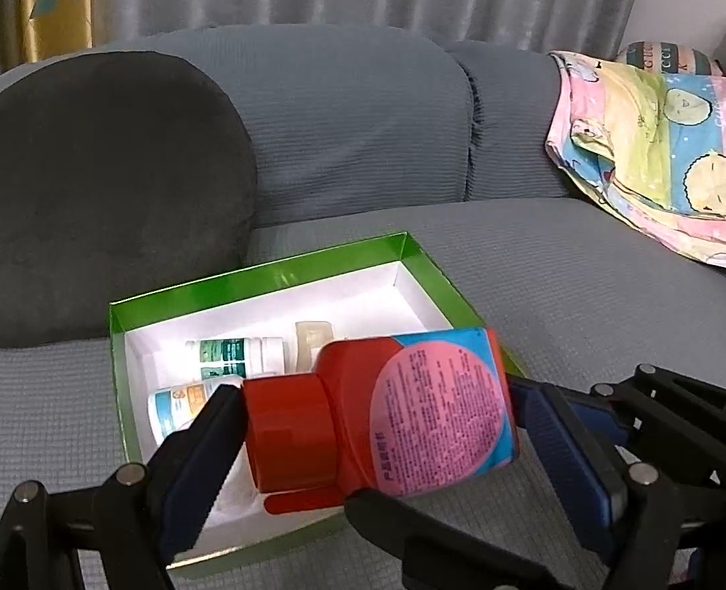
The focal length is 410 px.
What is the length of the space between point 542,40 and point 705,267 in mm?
777

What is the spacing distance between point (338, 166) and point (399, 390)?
0.417m

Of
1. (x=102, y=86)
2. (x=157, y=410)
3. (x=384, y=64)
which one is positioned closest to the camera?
(x=157, y=410)

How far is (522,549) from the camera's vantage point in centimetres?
22.8

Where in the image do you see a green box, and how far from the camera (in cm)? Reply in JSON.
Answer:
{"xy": [275, 269], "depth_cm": 30.5}

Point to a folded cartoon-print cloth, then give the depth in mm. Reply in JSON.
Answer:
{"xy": [678, 152], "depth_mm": 568}

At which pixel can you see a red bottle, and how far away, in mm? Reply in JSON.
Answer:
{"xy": [392, 419], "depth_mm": 99}

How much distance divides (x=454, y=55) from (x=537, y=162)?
0.666ft

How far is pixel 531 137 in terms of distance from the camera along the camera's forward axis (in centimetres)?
52.6

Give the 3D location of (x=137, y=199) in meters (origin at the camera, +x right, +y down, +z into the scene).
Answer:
(-0.176, -0.072, 0.278)

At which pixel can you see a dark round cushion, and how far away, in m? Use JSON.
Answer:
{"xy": [85, 192], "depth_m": 0.266}

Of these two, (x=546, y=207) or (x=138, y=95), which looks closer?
(x=138, y=95)

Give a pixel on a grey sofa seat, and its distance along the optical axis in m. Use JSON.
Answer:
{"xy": [558, 259], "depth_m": 0.474}

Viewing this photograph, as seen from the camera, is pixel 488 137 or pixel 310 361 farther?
pixel 488 137

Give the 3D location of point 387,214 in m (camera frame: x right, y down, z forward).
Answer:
(0.030, -0.100, 0.501)

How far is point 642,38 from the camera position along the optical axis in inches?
35.20

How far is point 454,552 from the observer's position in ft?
0.205

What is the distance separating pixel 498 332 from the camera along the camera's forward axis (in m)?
0.373

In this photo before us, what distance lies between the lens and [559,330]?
1.260 ft

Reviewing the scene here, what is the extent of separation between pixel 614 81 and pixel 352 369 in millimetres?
791

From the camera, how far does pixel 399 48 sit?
477mm

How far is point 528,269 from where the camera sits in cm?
44.9
